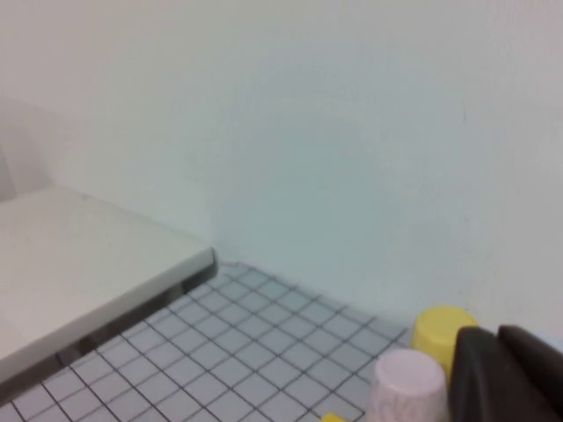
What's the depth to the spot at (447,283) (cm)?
65.7

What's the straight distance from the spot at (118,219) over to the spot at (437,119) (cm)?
66.6

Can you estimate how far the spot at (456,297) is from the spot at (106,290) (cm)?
50.3

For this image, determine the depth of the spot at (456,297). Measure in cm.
65.7

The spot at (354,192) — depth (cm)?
68.4

